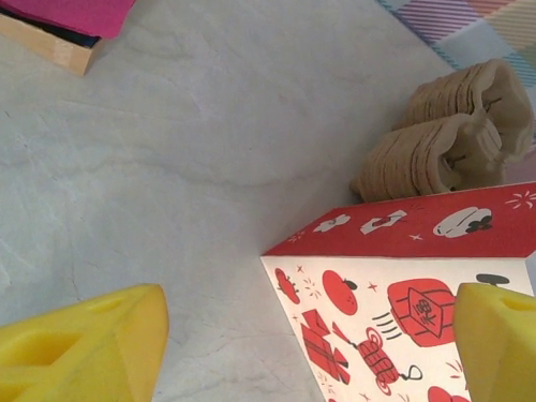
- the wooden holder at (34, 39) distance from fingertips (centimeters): 32.2
